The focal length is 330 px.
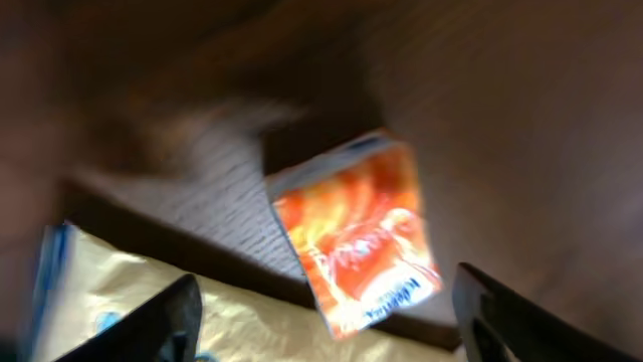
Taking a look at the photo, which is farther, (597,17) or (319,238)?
(597,17)

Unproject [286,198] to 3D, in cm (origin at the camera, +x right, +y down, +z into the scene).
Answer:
(-1.0, 0.6, 10.3)

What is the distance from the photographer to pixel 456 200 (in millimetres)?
156

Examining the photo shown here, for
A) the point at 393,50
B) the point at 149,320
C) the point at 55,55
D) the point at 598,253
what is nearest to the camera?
the point at 149,320

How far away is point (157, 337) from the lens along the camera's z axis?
7.2cm

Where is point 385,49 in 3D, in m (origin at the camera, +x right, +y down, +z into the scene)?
(0.025, -0.049, 0.123)

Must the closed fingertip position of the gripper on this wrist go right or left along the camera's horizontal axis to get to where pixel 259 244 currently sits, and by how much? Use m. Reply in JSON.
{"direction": "left", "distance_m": 0.025}

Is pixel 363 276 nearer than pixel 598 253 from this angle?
Yes

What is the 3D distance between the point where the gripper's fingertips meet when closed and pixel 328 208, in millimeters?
28

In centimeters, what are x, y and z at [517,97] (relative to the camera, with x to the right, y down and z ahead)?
(8.9, -3.7, 14.4)

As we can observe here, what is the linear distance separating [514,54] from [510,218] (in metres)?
0.08

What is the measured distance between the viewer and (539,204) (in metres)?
0.17

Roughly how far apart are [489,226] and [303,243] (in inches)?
4.37

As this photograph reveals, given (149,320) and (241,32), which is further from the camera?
(241,32)

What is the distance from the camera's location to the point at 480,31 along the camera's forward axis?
12.9 cm

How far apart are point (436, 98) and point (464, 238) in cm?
7.6

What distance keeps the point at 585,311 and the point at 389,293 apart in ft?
0.60

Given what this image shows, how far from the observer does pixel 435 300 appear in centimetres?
17.6

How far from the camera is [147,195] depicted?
0.12 metres

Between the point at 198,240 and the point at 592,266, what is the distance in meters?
0.23

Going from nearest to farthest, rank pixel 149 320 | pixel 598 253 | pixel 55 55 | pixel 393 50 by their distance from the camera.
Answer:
pixel 149 320 < pixel 55 55 < pixel 393 50 < pixel 598 253

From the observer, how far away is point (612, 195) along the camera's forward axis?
180 mm

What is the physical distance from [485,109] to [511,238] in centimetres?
7.7

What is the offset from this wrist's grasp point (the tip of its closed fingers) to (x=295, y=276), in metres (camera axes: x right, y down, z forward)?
(-0.010, 0.009, 0.055)

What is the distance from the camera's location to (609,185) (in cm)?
17.7

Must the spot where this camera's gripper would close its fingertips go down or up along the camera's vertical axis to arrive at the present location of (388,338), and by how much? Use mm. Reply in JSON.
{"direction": "down", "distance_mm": 48}

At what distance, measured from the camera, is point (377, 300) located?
0.12 m
